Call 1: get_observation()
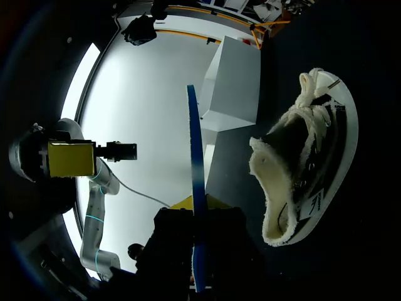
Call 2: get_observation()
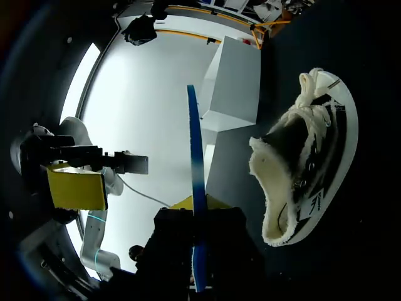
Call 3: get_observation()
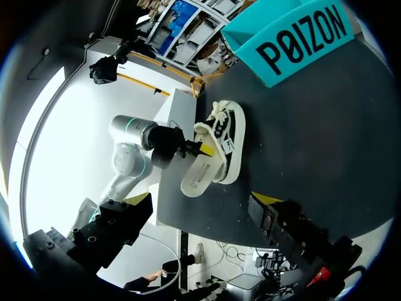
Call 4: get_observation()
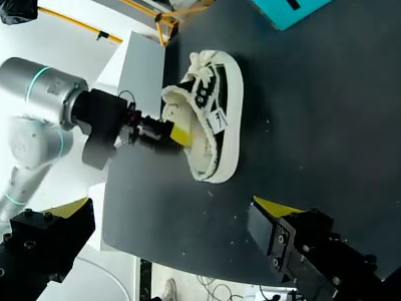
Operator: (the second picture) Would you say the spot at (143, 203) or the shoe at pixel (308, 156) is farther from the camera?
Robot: The spot at (143, 203)
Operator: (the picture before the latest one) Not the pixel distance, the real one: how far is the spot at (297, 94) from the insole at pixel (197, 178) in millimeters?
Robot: 328 mm
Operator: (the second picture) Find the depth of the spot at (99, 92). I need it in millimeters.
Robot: 1340 mm
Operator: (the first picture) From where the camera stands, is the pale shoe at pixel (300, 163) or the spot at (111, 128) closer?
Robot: The pale shoe at pixel (300, 163)
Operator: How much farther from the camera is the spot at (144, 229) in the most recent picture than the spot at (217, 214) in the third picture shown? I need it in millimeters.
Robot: 161 mm
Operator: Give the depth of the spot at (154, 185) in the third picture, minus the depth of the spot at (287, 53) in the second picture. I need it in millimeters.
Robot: 1132 mm
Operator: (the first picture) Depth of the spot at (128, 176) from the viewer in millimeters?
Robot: 1488 mm
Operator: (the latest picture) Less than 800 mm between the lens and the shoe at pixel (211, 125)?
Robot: Yes
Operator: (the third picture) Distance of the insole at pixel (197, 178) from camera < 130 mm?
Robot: No
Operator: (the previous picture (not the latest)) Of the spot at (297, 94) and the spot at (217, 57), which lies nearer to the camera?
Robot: The spot at (297, 94)
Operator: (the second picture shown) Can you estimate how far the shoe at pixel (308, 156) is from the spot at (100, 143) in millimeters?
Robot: 1956 mm
